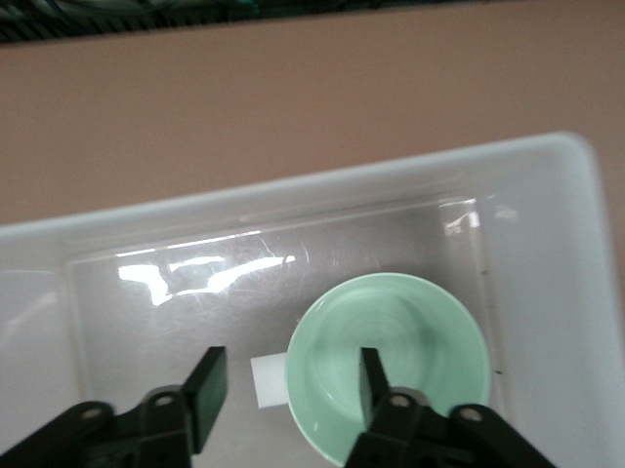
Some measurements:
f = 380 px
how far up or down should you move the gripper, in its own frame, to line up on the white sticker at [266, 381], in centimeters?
4.7 down
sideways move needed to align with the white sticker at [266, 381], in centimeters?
2.4 to the left
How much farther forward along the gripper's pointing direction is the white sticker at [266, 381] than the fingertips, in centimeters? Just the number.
9.6
